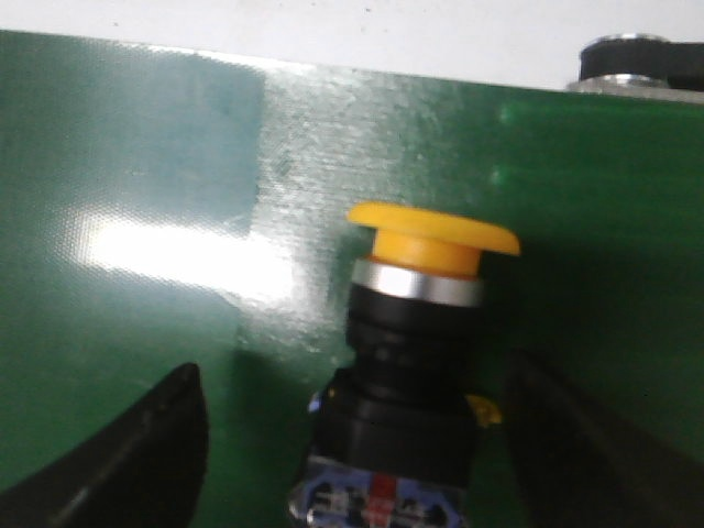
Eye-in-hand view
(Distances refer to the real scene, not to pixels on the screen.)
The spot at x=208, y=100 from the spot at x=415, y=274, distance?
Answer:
7.6 centimeters
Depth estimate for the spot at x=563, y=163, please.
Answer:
13.8 centimeters
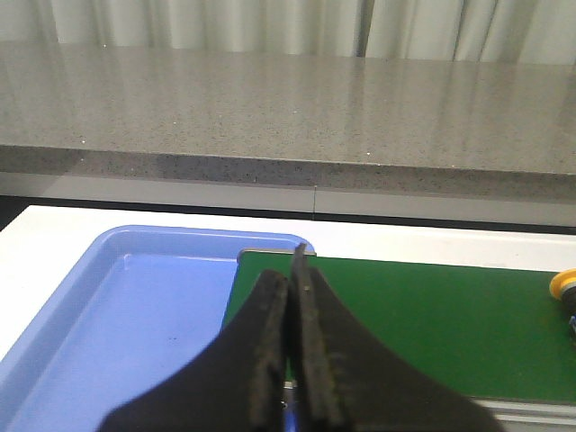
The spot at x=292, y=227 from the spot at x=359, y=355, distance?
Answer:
54.1 centimeters
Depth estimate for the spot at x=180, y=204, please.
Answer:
63.6 centimeters
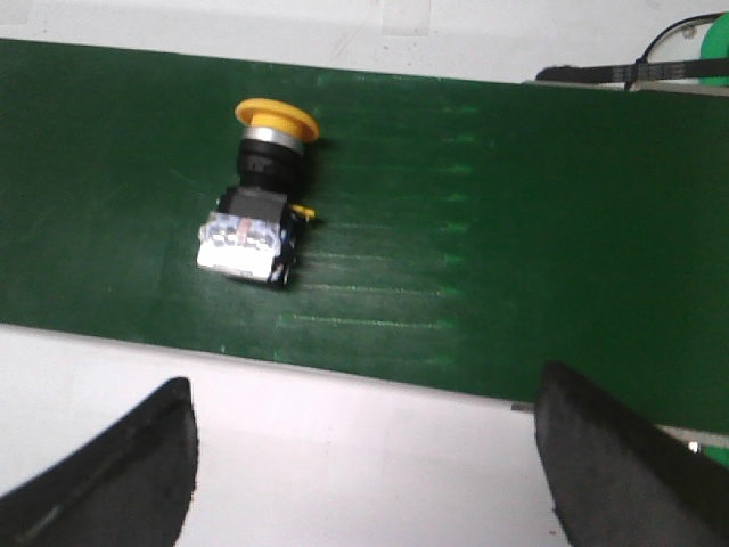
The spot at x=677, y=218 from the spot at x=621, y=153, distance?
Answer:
3.8 centimeters
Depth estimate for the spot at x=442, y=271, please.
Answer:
25.8 centimeters
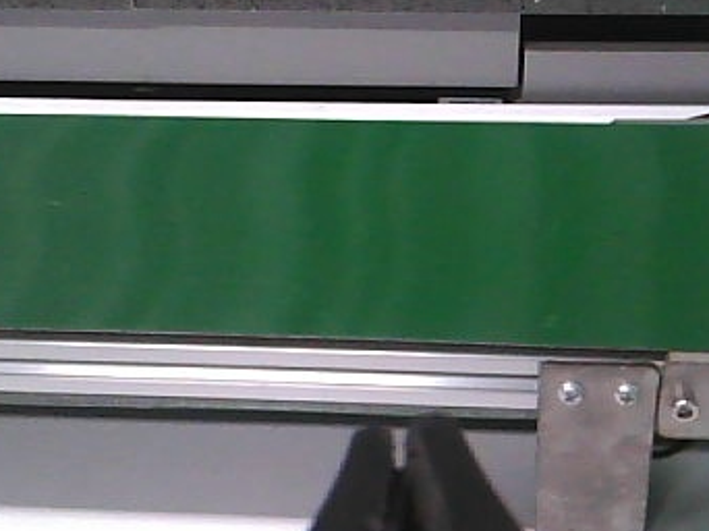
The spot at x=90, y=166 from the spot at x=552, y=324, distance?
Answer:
19.5 centimeters
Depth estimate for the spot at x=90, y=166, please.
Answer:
39.7 centimeters
